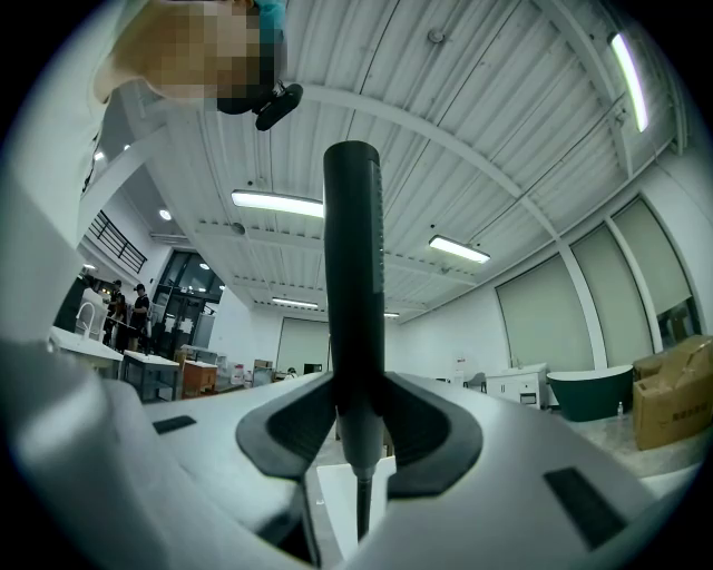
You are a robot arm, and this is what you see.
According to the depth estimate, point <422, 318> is 5.5 m from the camera.
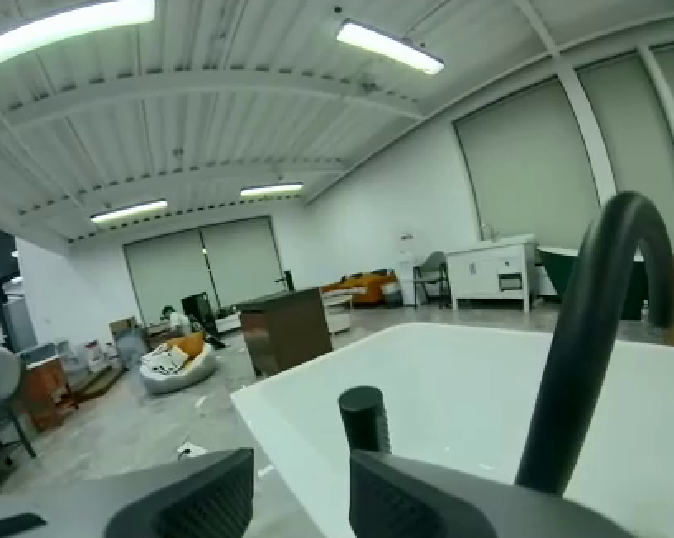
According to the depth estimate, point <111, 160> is 2.4 m from the camera.
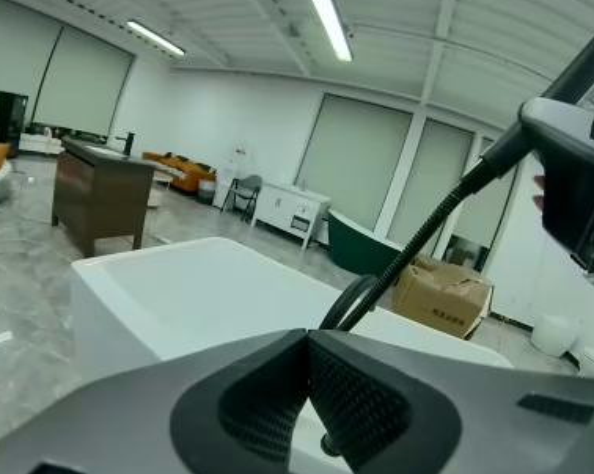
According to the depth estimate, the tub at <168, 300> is 0.9 m from the camera.
